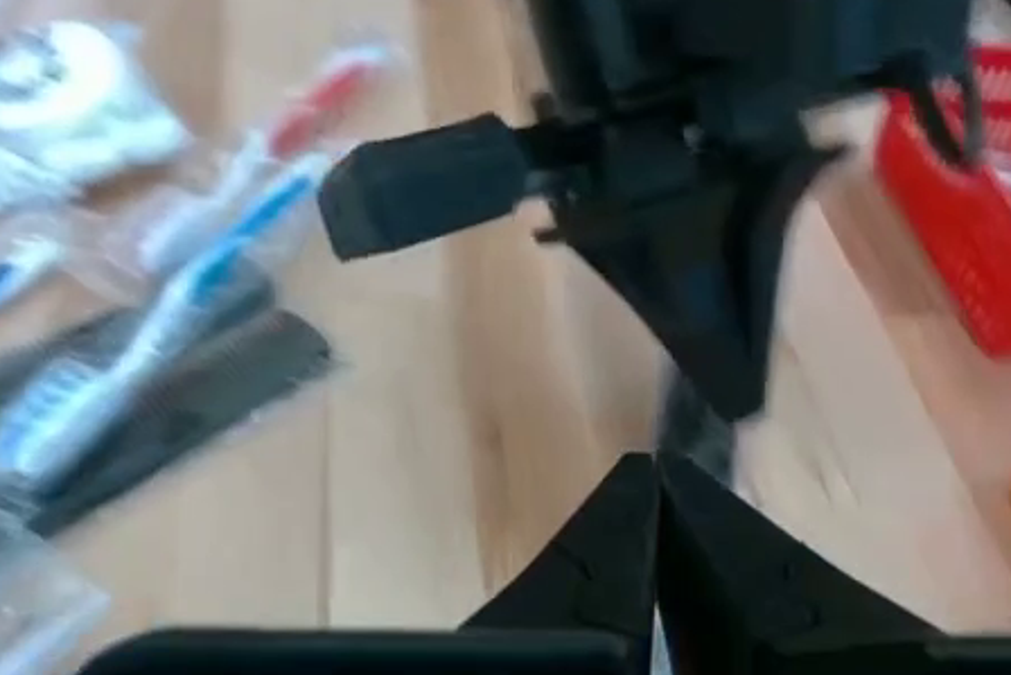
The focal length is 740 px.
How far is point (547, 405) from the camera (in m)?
0.255
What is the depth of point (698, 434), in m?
0.257
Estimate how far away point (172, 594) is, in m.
0.200
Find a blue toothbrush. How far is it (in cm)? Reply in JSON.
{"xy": [71, 402], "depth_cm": 21.4}
